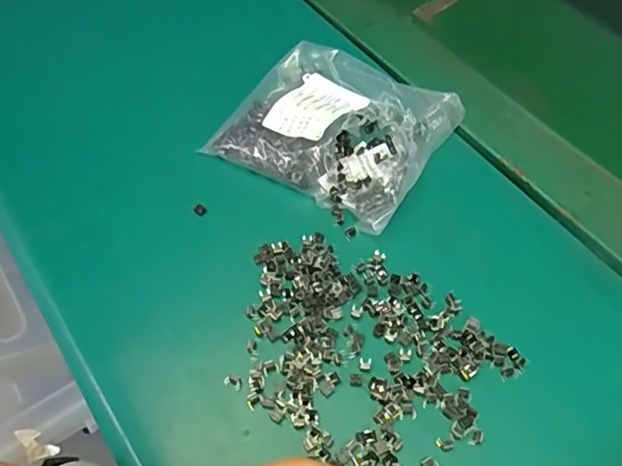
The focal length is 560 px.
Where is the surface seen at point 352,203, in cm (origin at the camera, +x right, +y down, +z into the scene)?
(2.9, -2.0, 37.8)

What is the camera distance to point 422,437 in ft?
0.954

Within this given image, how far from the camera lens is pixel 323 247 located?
35.7cm

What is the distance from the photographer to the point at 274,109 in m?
0.392

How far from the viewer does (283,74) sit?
42.9cm

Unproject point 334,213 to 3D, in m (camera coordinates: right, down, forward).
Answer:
(0.016, -0.013, 0.375)

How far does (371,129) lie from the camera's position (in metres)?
0.419

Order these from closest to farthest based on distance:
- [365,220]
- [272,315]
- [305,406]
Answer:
[305,406] < [272,315] < [365,220]

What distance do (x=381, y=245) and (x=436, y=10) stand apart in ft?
0.921

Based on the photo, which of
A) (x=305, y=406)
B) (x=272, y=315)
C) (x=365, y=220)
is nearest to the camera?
(x=305, y=406)

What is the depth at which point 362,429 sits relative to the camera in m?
0.293

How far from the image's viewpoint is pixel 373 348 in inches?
12.53

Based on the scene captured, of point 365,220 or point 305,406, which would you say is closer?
point 305,406

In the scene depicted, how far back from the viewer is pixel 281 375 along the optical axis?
31.1 centimetres

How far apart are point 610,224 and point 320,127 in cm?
20.1

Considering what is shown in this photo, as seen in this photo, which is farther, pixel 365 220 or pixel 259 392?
pixel 365 220

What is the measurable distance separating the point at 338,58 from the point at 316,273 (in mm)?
179

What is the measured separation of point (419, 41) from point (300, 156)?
7.52 inches

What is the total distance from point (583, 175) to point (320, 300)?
0.210 metres

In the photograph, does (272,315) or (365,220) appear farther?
(365,220)

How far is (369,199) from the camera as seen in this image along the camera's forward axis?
372 mm

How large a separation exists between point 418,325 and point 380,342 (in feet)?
0.082

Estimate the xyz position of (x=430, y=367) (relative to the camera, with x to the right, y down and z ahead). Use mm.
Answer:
(67, 75, 311)
